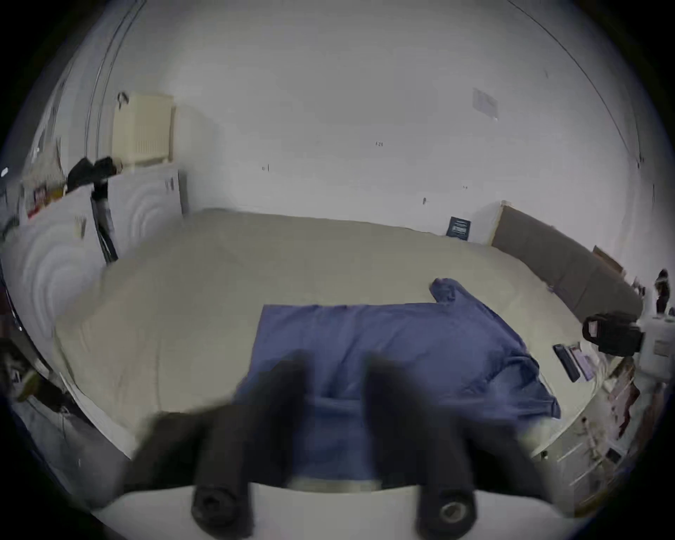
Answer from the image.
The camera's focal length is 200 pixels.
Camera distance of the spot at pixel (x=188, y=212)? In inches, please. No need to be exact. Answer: 46 inches.
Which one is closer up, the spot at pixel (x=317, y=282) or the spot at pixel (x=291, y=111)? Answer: The spot at pixel (x=317, y=282).
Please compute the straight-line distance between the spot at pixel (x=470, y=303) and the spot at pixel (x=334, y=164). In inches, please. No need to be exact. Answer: 38 inches.
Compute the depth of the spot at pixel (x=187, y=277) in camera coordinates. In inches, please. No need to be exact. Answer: 18 inches.
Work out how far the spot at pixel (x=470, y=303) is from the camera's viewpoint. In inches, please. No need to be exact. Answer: 19 inches.
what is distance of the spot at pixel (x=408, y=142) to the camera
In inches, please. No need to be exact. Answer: 37 inches.
